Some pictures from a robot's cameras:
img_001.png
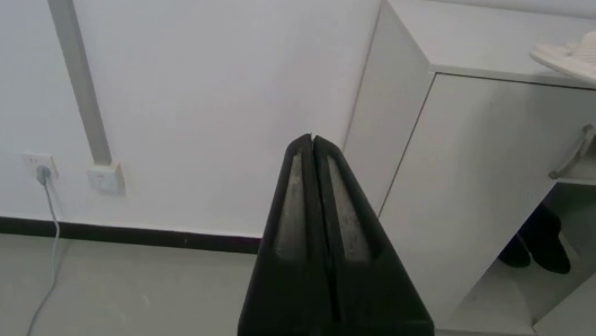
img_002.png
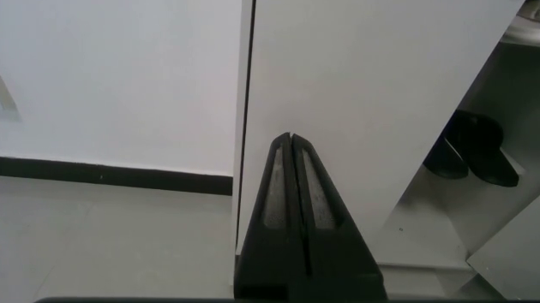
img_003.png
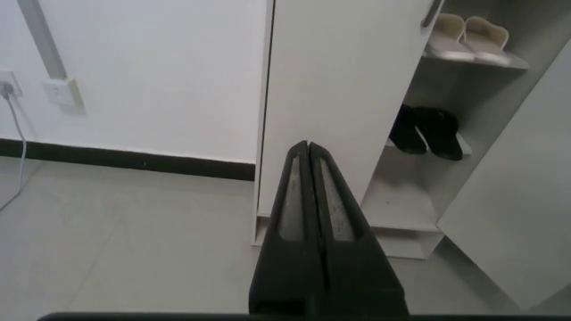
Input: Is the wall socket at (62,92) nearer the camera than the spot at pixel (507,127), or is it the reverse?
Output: The spot at pixel (507,127) is in front.
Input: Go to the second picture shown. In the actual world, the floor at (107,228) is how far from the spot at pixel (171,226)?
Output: Approximately 136 mm.
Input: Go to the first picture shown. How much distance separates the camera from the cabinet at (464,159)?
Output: Its depth is about 455 mm.
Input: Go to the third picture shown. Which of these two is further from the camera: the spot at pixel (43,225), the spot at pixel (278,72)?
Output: The spot at pixel (43,225) is further.
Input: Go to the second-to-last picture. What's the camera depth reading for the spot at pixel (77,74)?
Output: 534 mm or so.
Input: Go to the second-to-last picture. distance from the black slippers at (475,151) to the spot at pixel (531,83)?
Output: Best guess: 140 mm.
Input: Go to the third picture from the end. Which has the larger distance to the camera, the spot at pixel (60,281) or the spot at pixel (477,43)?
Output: The spot at pixel (60,281), by depth.
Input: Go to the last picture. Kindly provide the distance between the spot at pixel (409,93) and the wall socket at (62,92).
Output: About 863 mm apart.
